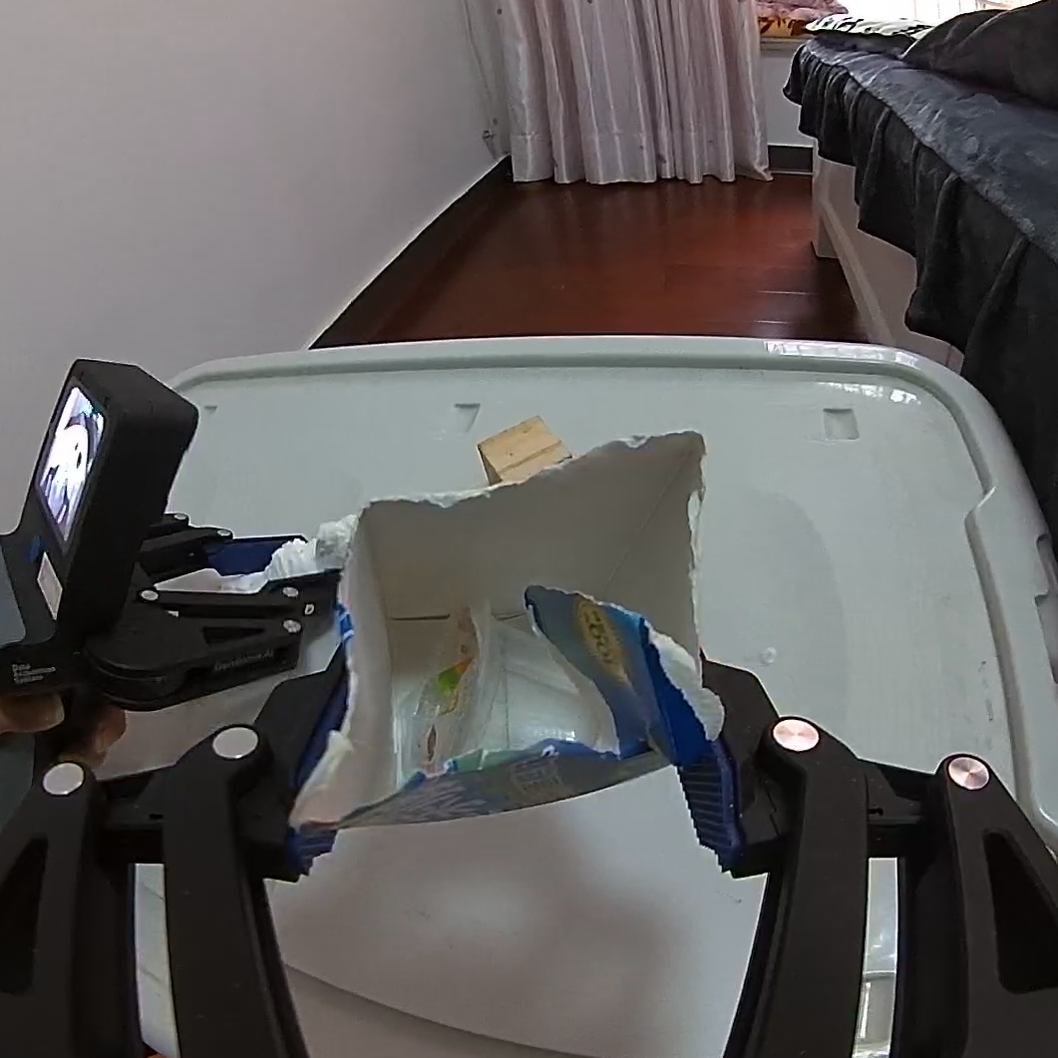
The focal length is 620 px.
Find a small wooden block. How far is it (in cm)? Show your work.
Position in the image: (514, 453)
Endpoints: (484, 468), (554, 436)
Size in pixels = √((554 - 484)² + (468 - 436)²) = 77 px
Physical size ≈ 3.7 cm
Depth = focal length × physical size / size in pixels = 620 × 3.7 / 77 = 29.8 cm
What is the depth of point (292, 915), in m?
0.172
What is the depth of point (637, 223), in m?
1.537
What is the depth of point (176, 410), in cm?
14.9
